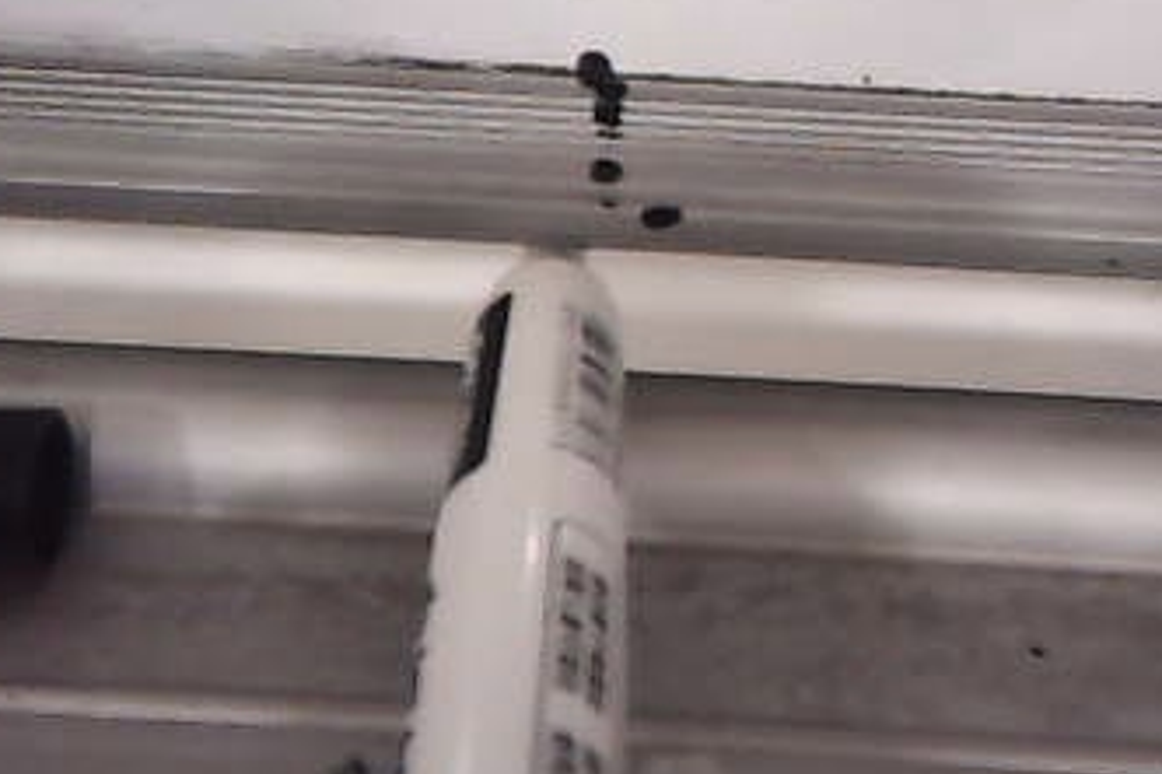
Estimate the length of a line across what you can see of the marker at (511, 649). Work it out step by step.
Real span ≈ 1.3 cm
Edges: (421, 643), (620, 657)
Span in pixels = √((620 - 421)² + (657 - 643)²) = 199 px
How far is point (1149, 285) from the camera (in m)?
0.158
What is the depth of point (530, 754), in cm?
9.7
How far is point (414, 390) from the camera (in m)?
0.161
